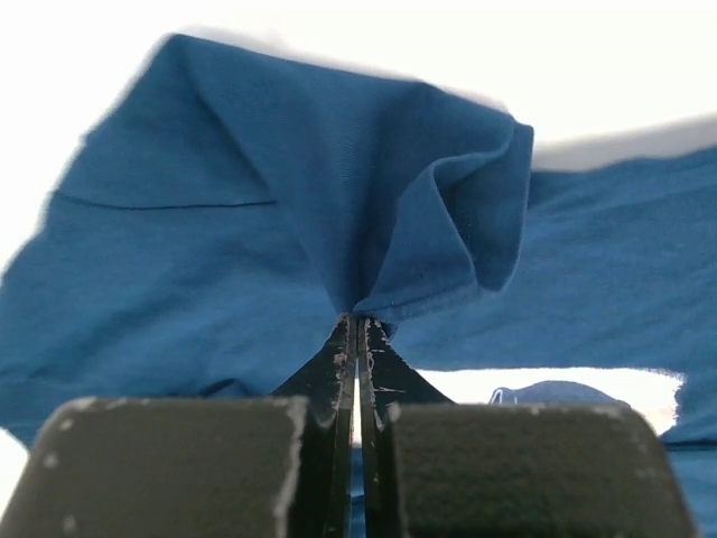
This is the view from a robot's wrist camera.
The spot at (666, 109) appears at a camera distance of 0.163 meters.
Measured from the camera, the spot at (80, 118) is 0.170 meters away.
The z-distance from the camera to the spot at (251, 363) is 0.208 meters.
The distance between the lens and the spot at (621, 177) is 0.172 meters.
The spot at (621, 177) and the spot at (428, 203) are 0.086 meters apart.
